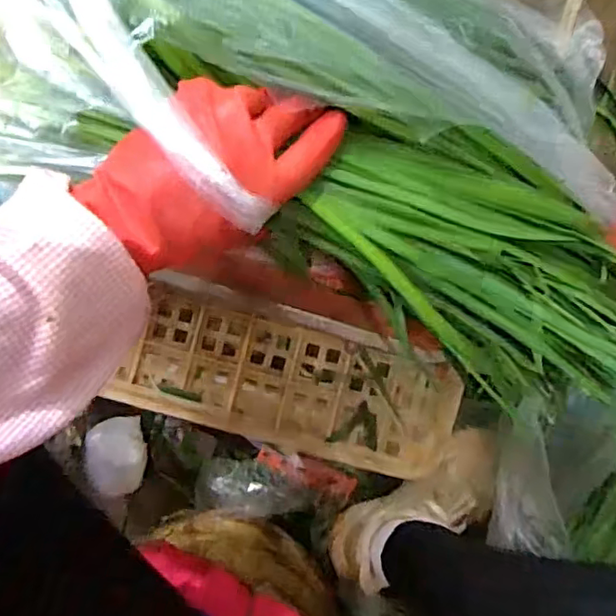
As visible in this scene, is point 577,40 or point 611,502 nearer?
point 611,502

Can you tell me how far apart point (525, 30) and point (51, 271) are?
336mm

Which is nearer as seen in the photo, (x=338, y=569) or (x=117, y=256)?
(x=117, y=256)

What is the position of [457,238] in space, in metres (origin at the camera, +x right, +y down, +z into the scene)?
(0.082, -0.040, 0.336)

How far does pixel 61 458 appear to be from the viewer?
64.8 centimetres

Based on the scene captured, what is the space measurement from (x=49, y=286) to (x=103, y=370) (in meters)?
0.063

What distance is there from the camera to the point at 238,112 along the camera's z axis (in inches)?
11.59

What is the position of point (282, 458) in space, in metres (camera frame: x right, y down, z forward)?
(-0.033, 0.168, 0.676)

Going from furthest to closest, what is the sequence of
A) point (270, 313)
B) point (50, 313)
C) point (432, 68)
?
point (270, 313), point (432, 68), point (50, 313)

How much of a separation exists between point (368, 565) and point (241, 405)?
0.239 meters

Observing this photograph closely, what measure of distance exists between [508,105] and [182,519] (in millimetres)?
533

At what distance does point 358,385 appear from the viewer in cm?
52.8

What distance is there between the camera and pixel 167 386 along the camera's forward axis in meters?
0.519

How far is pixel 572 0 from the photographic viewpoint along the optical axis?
1.390 feet

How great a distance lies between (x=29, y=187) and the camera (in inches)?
10.92

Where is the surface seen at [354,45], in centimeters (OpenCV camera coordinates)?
(2.5, -14.7, 32.2)

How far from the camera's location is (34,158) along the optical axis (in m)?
0.341

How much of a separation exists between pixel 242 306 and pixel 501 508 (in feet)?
1.013

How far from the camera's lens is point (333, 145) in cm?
33.2

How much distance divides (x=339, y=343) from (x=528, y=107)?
24.3cm

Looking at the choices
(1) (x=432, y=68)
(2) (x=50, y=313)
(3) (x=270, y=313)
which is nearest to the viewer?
(2) (x=50, y=313)

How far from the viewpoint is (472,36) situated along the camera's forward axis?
362 millimetres

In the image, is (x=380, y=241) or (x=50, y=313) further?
(x=380, y=241)
